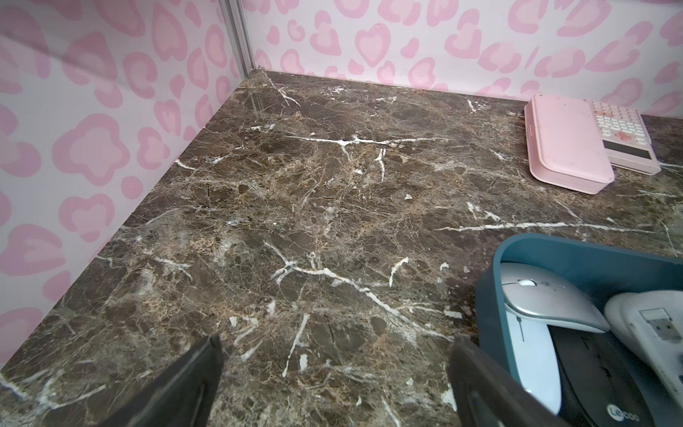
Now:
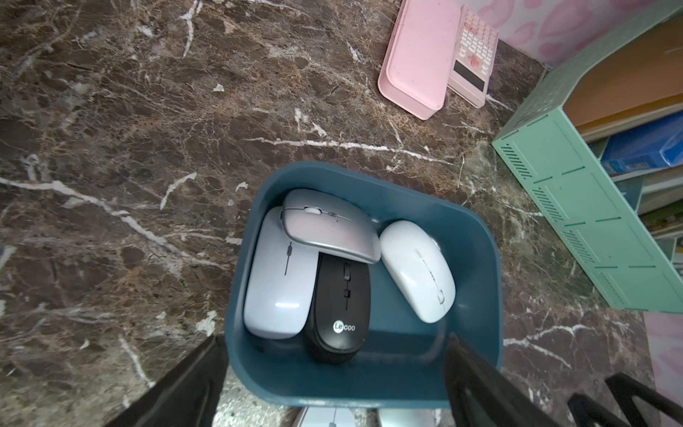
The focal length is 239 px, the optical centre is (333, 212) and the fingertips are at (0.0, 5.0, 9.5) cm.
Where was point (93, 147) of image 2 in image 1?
[342, 245]
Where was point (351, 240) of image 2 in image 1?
[576, 309]
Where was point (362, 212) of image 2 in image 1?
[570, 283]
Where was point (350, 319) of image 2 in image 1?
[624, 404]
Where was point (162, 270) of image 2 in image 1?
[402, 338]
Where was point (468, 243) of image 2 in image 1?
out of view
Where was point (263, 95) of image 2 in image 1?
[439, 197]
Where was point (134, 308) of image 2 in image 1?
[388, 372]
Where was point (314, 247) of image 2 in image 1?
[542, 320]
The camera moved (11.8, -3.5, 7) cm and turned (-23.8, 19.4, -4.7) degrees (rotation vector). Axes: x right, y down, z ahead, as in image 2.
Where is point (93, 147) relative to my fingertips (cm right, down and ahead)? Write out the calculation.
In image 1: (342, 245)
Lens distortion: small
Without the rotation = (342, 245) rotated by (23.8, -19.4, 4.7) degrees = (258, 139)
Shift in x = 258 − 93 = 165 px
Pixels from centre = 258 − 333 = -75 px
Depth = (focal length × move right − pixels from centre × move ahead) ÷ shift = (239 × 11.8 − (-75) × 7) ÷ 165 = (2820.2 − (-525)) ÷ 165 = 3345.2 ÷ 165 = 20.3 cm
Right of the camera ≈ -20.4 cm
Down from the camera ≈ -5.2 cm
Offset = (right, down, depth) − fingertips = (-20.4, -5.2, 20.3) − (0.0, 5.0, 9.5) = (-20.4, -10.2, 10.8) cm
Between the fingers? no
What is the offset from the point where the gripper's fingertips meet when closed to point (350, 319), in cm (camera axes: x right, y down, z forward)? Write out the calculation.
In image 1: (624, 404)
Lens distortion: small
Without the rotation = (624, 404) rotated by (23.8, -19.4, 4.7) degrees = (442, 263)
Shift in x = 442 − 350 = 92 px
Pixels from centre = 442 − 333 = 109 px
Depth = (focal length × move right − pixels from centre × move ahead) ÷ shift = (239 × 11.8 − 109 × 7) ÷ 92 = (2820.2 − 763) ÷ 92 = 2057.2 ÷ 92 = 22.4 cm
Right of the camera ≈ 1.5 cm
Down from the camera ≈ 9.4 cm
Offset = (right, down, depth) − fingertips = (1.5, 9.4, 22.4) − (0.0, 5.0, 9.5) = (1.5, 4.4, 12.9) cm
Between the fingers? no
